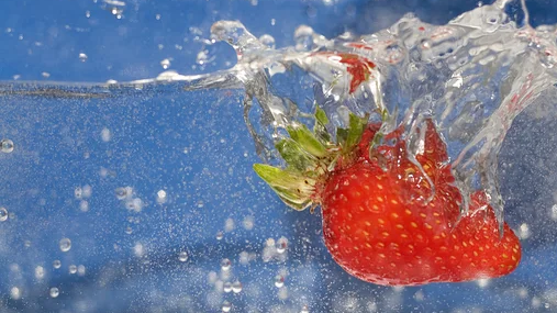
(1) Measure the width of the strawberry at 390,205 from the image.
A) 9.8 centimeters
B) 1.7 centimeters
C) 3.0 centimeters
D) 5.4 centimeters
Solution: C) 3.0 centimeters
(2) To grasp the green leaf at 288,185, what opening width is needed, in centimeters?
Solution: 0.5 centimeters
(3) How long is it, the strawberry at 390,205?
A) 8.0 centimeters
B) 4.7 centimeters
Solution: B) 4.7 centimeters
